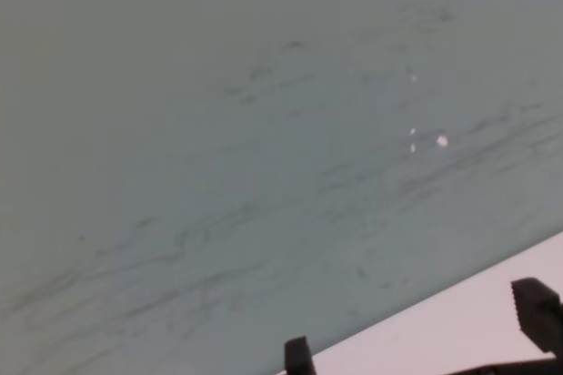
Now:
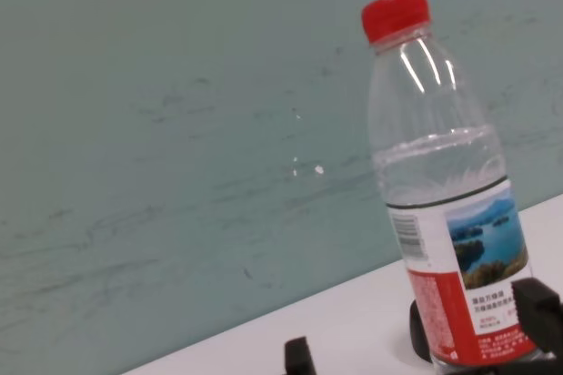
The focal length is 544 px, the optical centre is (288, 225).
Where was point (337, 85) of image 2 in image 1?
[462, 30]
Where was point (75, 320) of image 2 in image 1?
[171, 343]
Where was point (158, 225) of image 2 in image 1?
[256, 226]
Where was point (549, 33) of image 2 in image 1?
out of view
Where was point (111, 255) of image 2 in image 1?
[205, 266]
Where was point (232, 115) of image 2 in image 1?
[334, 83]
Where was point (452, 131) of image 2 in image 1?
out of view
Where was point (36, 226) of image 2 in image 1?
[119, 240]
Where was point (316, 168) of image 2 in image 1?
[439, 140]
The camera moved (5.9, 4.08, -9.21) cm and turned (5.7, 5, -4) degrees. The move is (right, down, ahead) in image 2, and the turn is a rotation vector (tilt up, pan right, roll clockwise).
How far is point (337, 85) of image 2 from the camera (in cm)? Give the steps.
In image 1: (462, 30)
Lens distortion: small
Corrected for the turn = (462, 30) rotated by (-5.7, -5, 4) degrees = (417, 103)
Disparity in x = 417 − 337 = 80 px
Pixels from centre = 417 − 288 = 129 px
Depth = (focal length × move right − pixels from centre × move ahead) / disparity = (544 × 5.9 − 129 × (-9.21)) / 80 = (3209.6 − (-1188.09)) / 80 = 4397.69 / 80 = 55.0 cm
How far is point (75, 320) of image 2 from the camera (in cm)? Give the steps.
In image 1: (171, 343)
Lens distortion: small
Corrected for the turn = (171, 343) rotated by (-5.7, -5, 4) degrees = (106, 394)
Disparity in y = 394 − 320 = 74 px
Pixels from centre = 394 − 225 = 169 px
Depth = (focal length × move down − pixels from centre × move ahead) / disparity = (544 × 4.08 − 169 × (-9.21)) / 74 = (2219.52 − (-1556.49)) / 74 = 3776.01 / 74 = 51.0 cm
